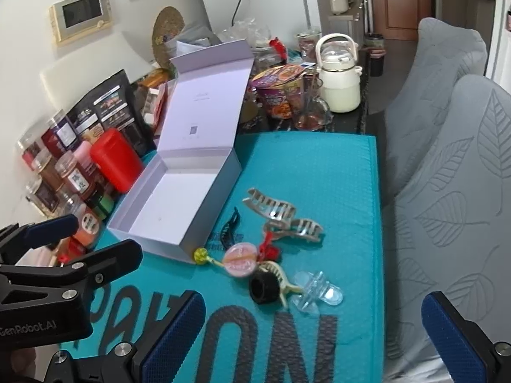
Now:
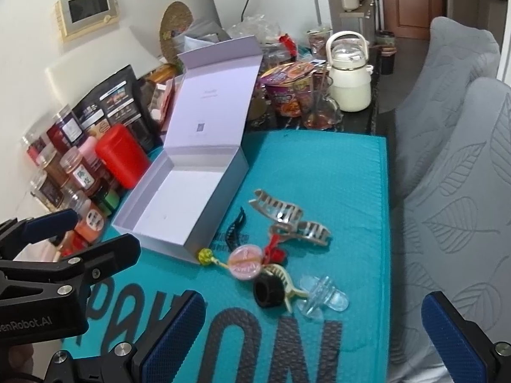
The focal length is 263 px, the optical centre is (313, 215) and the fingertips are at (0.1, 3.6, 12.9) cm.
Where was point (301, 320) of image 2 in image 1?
[297, 316]
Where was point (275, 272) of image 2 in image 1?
[270, 269]
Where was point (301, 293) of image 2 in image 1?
[295, 288]
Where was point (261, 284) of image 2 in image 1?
[256, 281]
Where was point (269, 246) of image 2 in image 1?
[264, 243]
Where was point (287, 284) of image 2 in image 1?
[282, 280]
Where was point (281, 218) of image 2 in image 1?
[274, 216]
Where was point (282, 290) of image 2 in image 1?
[277, 286]
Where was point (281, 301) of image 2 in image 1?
[276, 297]
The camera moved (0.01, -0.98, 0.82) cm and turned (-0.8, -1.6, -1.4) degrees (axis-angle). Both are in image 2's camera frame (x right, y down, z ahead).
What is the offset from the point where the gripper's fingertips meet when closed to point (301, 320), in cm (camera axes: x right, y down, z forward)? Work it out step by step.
Match in image 1: (297, 316)
Lens distortion: small
With the camera's turn undone = (297, 316) rotated by (0.8, 1.6, 1.4) degrees = (302, 311)
Disparity in y = 311 - 320 = -9 px, too small to triangulate
Depth ≈ 32.7 cm
Right of the camera ≈ -1.6 cm
Down from the camera ≈ 13.9 cm
From the fingertips = (right, down, depth) - fingertips = (-1.6, 13.9, 32.7) - (0.1, 3.6, 12.9) = (-1.7, 10.3, 19.8) cm
Between the fingers? no
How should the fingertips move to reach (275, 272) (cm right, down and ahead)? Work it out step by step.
Match in image 1: (270, 269)
Lens distortion: small
With the camera's turn undone = (270, 269) rotated by (0.8, 1.6, 1.4) degrees = (276, 264)
Disparity in y = 264 - 272 = -8 px, too small to triangulate
Depth ≈ 35.5 cm
Right of the camera ≈ -5.3 cm
Down from the camera ≈ 7.9 cm
From the fingertips = (right, down, depth) - fingertips = (-5.3, 7.9, 35.5) - (0.1, 3.6, 12.9) = (-5.4, 4.3, 22.6) cm
Between the fingers? no
